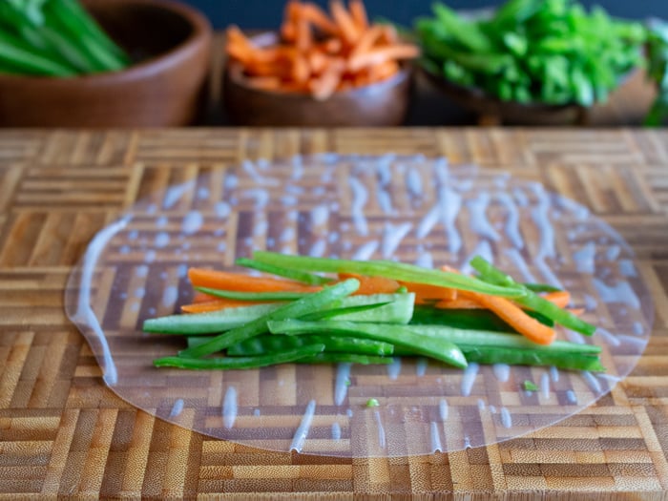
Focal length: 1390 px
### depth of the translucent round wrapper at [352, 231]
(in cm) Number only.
60

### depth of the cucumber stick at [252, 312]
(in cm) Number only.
53

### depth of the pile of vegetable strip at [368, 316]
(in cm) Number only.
52

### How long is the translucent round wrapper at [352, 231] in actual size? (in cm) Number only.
24

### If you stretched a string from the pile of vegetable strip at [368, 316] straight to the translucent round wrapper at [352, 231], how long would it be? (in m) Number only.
0.08

